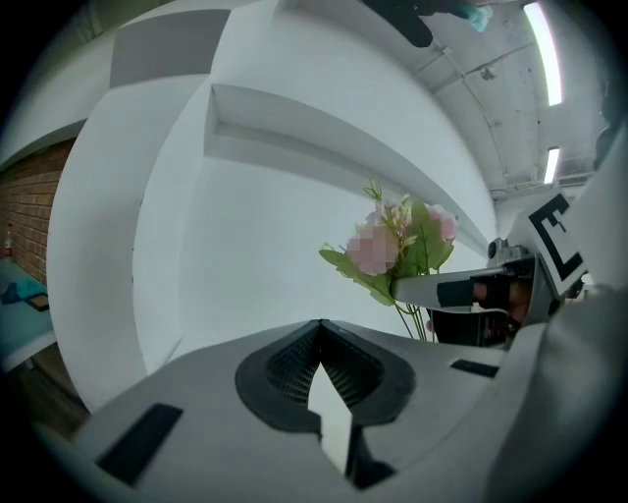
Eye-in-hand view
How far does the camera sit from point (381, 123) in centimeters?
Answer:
33.5
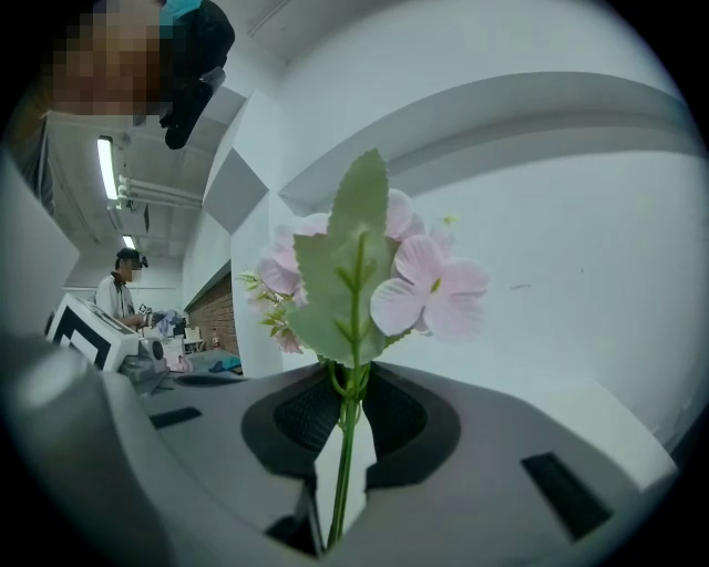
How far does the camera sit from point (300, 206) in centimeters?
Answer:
54.8
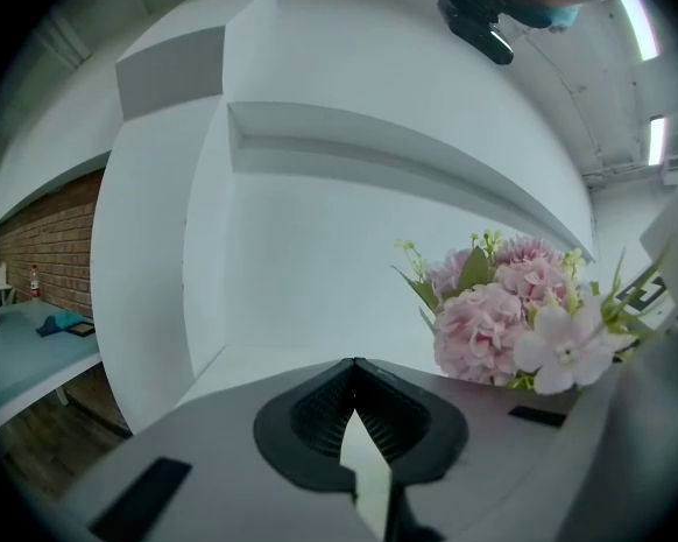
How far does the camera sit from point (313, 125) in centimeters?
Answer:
41.7
